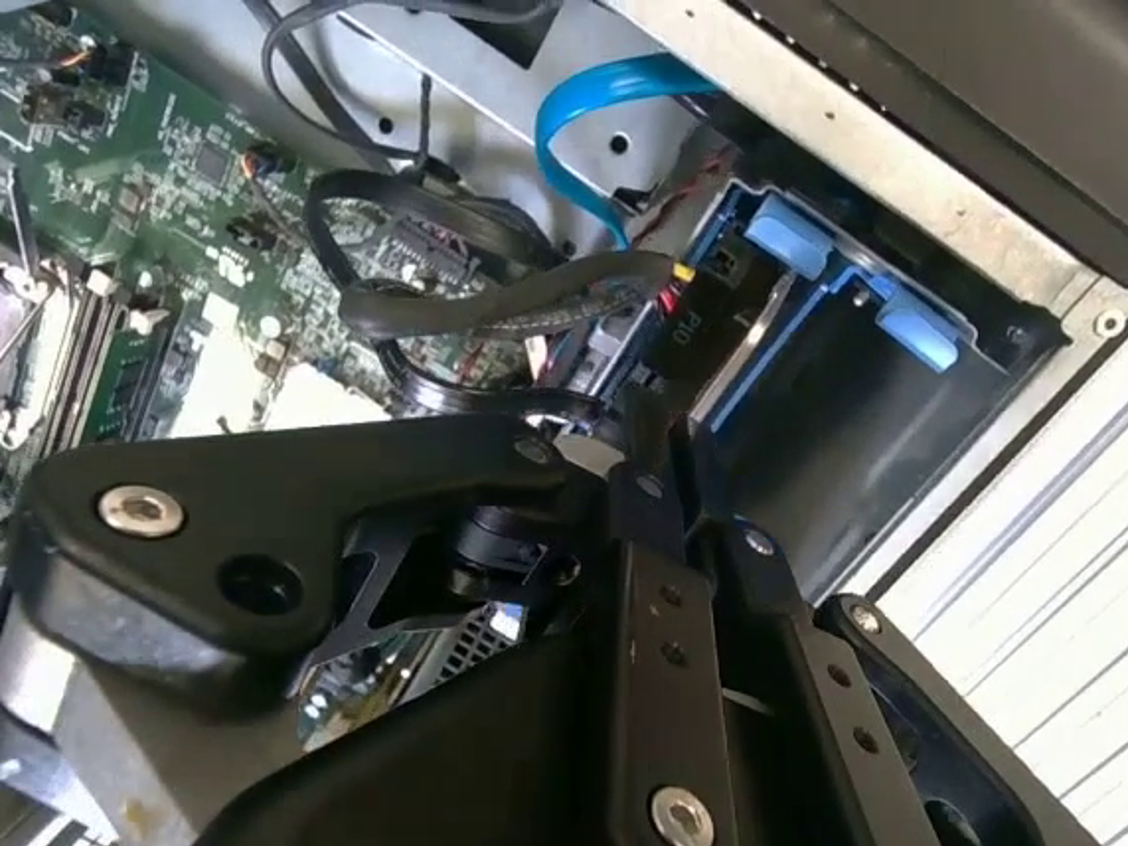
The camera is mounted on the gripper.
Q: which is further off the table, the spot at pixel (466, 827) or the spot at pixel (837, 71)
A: the spot at pixel (466, 827)
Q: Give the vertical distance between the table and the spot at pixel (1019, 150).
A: 165 millimetres
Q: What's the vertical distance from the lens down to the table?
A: 310 millimetres
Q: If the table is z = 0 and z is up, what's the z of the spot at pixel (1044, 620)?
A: 0 millimetres
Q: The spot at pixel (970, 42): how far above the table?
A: 164 millimetres
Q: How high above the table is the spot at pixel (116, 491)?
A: 248 millimetres
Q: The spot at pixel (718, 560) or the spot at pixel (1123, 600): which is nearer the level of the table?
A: the spot at pixel (1123, 600)
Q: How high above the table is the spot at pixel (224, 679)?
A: 258 millimetres
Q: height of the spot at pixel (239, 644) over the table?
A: 258 millimetres
